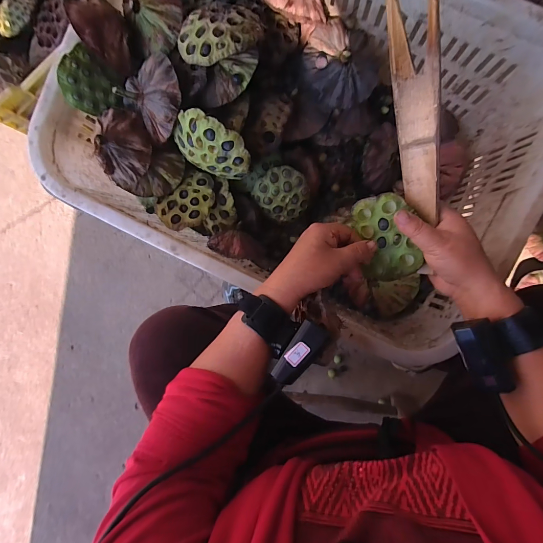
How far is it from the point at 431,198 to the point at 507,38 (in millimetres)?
295

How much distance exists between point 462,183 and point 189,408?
2.024 ft

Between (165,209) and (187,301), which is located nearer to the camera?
(165,209)

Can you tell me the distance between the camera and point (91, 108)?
1.516 feet

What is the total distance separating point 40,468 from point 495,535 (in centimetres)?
116.3

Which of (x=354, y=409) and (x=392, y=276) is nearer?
(x=392, y=276)

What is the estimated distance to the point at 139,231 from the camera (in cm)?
45.1

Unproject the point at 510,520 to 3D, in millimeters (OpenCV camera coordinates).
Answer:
(153, 159, 196)

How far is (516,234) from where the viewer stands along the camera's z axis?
0.41 meters

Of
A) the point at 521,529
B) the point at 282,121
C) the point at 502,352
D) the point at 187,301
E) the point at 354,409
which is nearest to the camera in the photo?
the point at 521,529

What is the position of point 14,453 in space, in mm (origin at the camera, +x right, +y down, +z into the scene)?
(-751, 532, 895)

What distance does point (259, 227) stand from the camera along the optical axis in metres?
0.56

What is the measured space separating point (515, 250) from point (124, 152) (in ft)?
1.84

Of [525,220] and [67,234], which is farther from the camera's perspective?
[67,234]

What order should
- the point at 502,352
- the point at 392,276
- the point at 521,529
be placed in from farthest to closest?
the point at 392,276 > the point at 502,352 > the point at 521,529

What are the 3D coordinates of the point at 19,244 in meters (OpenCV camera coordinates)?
(-0.718, -0.077, 0.875)

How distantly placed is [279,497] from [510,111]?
64.8 cm

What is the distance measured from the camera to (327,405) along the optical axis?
757 mm

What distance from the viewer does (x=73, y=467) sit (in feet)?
2.94

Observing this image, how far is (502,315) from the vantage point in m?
0.30

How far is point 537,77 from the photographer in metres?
0.44

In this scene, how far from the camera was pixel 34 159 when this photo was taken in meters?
0.46

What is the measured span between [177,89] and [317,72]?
0.23 meters
